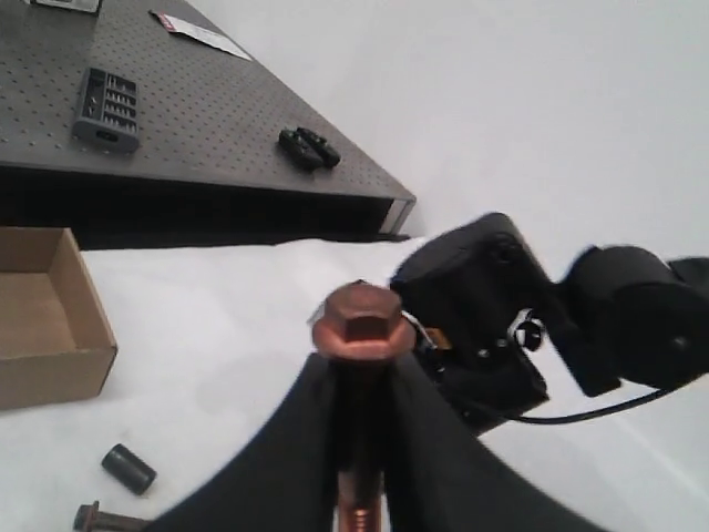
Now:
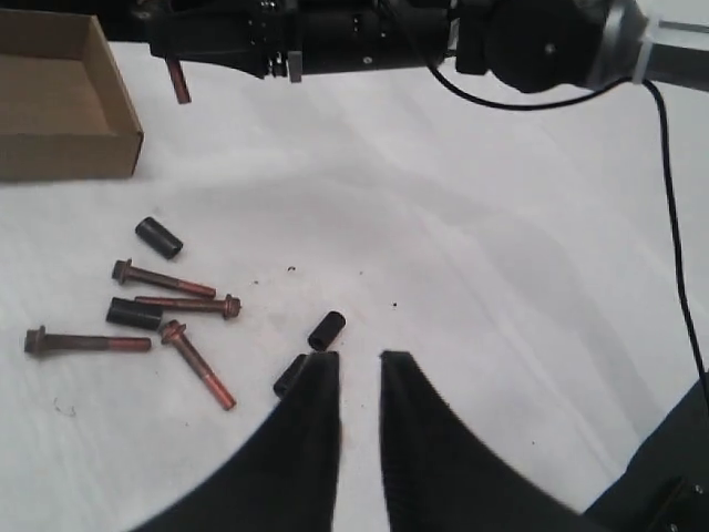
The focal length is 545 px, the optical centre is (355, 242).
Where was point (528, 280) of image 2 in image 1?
hidden
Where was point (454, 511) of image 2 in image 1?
on the gripper
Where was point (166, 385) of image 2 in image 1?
out of view
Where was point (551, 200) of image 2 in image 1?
hidden
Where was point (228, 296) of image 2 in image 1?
out of view
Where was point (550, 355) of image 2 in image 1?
out of view
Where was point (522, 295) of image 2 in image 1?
hidden
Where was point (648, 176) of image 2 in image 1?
hidden
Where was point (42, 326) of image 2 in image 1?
out of view
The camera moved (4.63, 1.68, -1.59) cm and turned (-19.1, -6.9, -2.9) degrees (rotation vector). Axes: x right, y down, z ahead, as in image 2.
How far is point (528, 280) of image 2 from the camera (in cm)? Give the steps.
In image 1: hidden, so can't triangulate
Estimated depth ~ 63.7 cm
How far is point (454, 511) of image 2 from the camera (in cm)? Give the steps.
In image 1: it moves with the camera, so can't triangulate
Estimated depth ~ 6.3 cm
